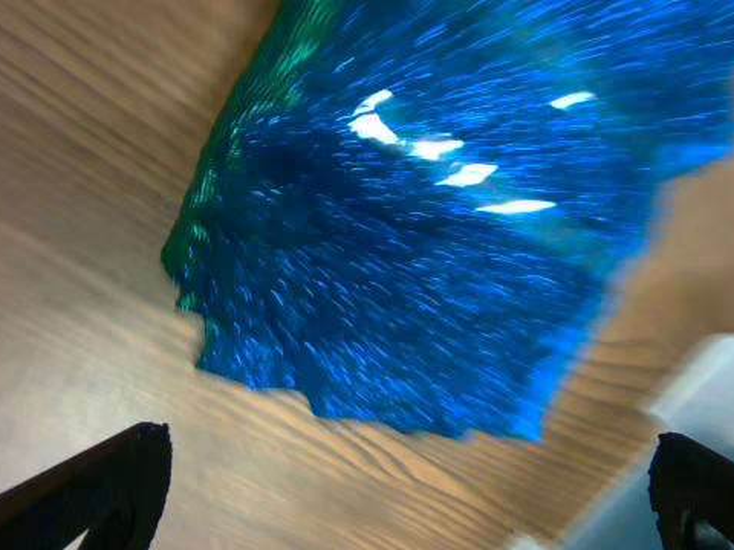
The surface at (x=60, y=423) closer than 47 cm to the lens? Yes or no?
Yes.
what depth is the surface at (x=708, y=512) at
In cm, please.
7.1 cm or so.
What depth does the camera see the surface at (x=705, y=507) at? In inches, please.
Its depth is about 2.8 in.
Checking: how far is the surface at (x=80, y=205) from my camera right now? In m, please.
0.188 m, roughly.
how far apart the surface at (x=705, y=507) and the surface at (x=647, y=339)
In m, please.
My estimate is 0.197 m.
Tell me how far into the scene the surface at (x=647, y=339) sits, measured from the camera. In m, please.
About 0.246 m from the camera.
